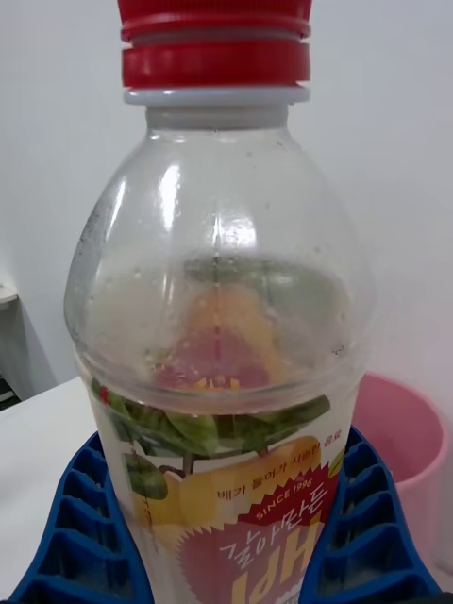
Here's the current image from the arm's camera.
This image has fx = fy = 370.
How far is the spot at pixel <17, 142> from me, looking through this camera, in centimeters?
87.1 centimeters.
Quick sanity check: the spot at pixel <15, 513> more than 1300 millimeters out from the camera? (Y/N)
N.
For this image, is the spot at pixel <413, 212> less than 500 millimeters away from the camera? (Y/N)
Y.
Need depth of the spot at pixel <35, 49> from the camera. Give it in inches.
26.8 inches.
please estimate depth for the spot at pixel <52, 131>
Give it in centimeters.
73.9 centimeters.
